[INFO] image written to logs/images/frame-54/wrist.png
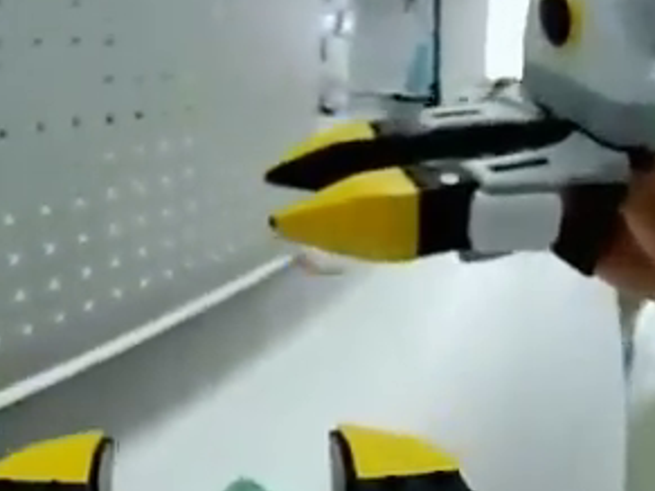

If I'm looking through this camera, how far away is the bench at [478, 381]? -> 35.7 cm
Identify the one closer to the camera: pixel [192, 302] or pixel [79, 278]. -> pixel [79, 278]
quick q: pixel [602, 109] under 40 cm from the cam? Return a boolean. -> true
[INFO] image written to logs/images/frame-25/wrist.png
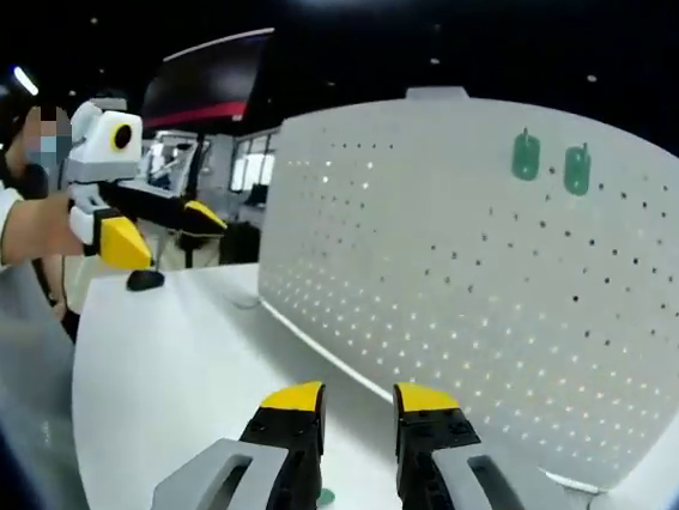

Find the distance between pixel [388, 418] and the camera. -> 25.5 cm
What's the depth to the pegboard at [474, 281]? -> 21.5 cm
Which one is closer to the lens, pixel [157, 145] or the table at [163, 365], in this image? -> the table at [163, 365]
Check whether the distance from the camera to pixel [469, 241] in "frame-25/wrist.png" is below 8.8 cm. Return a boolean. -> false
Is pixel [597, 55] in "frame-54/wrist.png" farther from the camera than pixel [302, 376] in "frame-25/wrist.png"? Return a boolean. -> false
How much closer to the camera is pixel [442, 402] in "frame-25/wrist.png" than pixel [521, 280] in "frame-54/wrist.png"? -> 46.3 cm
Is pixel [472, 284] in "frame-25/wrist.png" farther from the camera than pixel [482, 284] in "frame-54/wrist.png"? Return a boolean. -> false
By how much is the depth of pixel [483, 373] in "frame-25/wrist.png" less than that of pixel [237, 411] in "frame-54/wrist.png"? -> 9.6 cm
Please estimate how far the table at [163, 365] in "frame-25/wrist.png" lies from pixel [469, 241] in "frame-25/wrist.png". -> 39.5 cm
